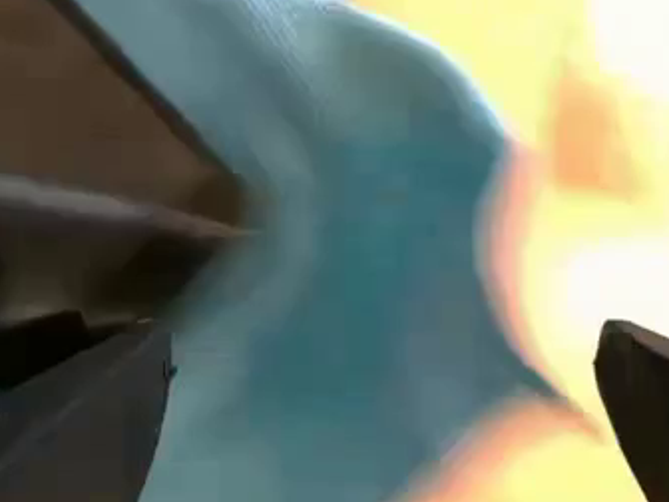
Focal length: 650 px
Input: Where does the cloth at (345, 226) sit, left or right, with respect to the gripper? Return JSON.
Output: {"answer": "left"}
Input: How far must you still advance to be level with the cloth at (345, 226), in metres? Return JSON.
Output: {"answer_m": 0.073}
